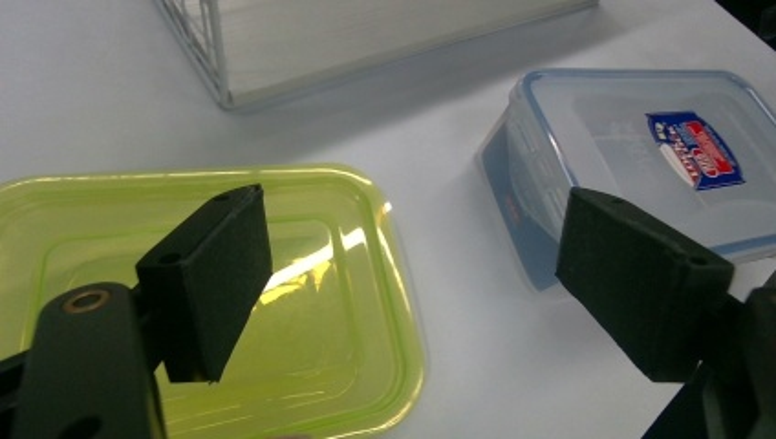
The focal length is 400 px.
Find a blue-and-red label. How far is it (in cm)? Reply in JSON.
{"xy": [696, 150], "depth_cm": 22.1}
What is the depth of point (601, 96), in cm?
22.3
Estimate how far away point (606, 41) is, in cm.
38.7
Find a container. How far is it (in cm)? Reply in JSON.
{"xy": [657, 138], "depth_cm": 21.8}
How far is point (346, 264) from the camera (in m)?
0.21
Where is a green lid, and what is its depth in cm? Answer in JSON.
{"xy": [321, 379], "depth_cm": 18.3}
